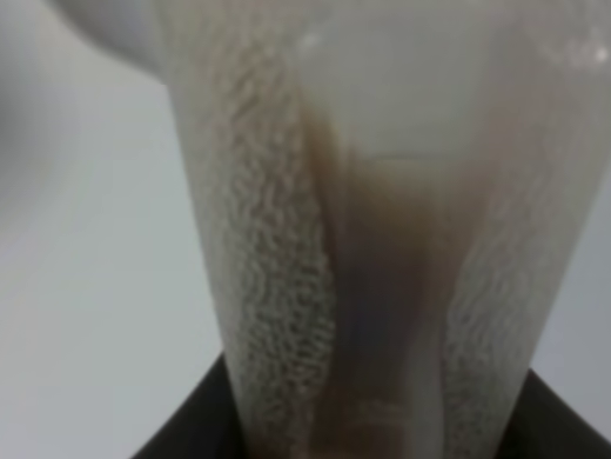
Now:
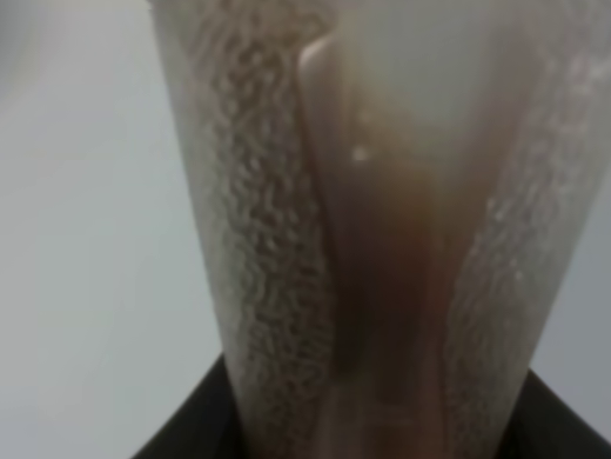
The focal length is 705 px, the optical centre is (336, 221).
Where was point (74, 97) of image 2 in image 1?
[78, 180]
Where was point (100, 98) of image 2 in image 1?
[103, 176]
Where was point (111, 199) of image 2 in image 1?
[132, 263]
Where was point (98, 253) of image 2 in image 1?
[129, 313]
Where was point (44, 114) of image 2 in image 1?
[52, 201]
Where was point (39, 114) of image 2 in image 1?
[48, 201]
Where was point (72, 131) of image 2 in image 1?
[82, 210]
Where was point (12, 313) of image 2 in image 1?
[55, 378]
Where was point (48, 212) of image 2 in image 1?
[73, 284]
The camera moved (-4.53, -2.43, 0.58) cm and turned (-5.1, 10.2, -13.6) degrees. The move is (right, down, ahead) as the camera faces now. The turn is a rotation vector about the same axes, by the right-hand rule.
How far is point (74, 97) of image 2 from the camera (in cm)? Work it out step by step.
Match in image 1: (78, 180)
Lens distortion: small
Corrected for the turn = (78, 180) rotated by (5.1, -10.2, 13.6) degrees = (-52, 29)
Disparity in x = -52 - 74 = -126 px
Pixels from centre = -52 - 336 = -388 px
Depth = (focal length * move right - pixels from centre * move ahead) / disparity = (705 * (-4.53) - (-388) * 0.58) / (-126) = (-3193.65 - (-225.04)) / (-126) = -2968.61 / (-126) = 23.6 cm
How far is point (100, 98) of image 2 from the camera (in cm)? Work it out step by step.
Match in image 1: (103, 176)
Lens distortion: small
Corrected for the turn = (103, 176) rotated by (5.1, -10.2, 13.6) degrees = (-23, 32)
Disparity in x = -23 - 100 = -123 px
Pixels from centre = -23 - 336 = -359 px
Depth = (focal length * move right - pixels from centre * move ahead) / disparity = (705 * (-4.53) - (-359) * 0.58) / (-123) = (-3193.65 - (-208.22)) / (-123) = -2985.43 / (-123) = 24.3 cm
